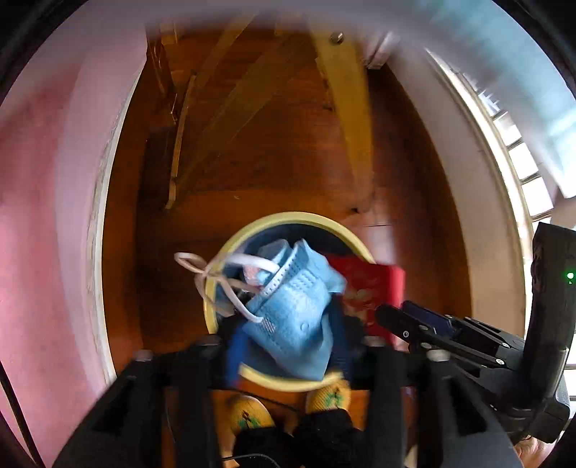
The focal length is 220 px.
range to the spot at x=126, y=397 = 4.6 cm
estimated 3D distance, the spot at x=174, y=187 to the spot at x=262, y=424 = 57.1 cm
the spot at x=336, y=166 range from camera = 60.4 cm
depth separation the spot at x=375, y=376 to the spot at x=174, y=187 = 32.5 cm
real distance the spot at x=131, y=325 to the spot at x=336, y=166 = 62.6 cm
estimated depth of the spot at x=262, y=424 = 39.9 cm
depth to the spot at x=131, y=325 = 28.3 cm
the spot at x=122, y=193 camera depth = 29.0 cm
